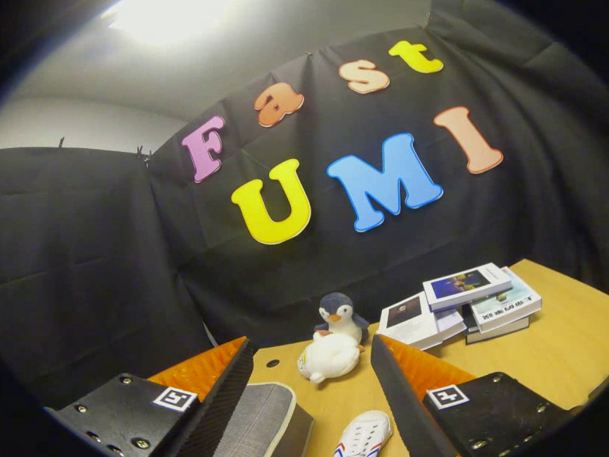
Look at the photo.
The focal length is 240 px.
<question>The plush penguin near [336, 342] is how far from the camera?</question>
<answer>0.560 meters.</answer>
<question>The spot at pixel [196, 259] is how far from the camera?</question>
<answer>1.095 meters.</answer>
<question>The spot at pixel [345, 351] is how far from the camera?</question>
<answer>0.534 meters.</answer>
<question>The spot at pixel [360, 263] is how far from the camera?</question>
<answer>0.876 meters.</answer>
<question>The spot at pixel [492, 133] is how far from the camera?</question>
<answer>0.646 meters.</answer>
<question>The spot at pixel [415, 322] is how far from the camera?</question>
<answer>0.519 meters.</answer>
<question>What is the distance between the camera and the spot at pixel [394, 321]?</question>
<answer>0.587 meters.</answer>
